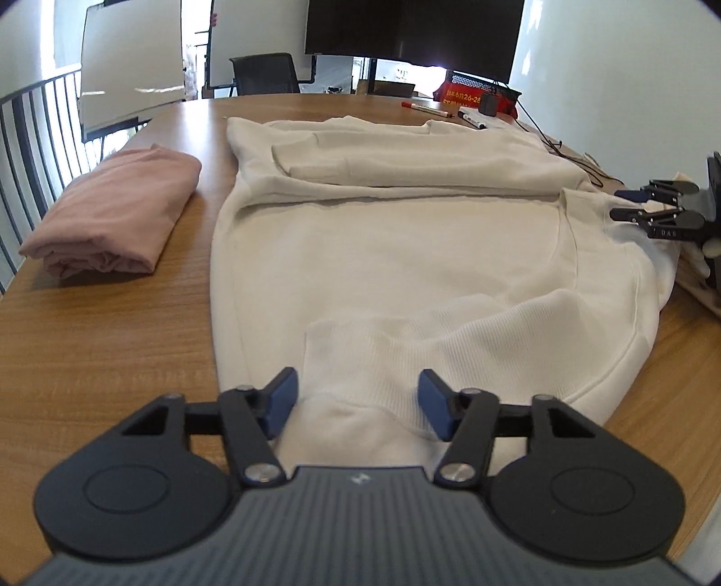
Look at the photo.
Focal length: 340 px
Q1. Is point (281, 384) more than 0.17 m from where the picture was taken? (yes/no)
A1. no

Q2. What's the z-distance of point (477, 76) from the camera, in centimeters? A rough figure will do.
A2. 144 cm

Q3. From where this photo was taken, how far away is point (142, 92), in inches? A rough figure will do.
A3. 40 in

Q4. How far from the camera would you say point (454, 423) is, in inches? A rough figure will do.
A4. 4 in

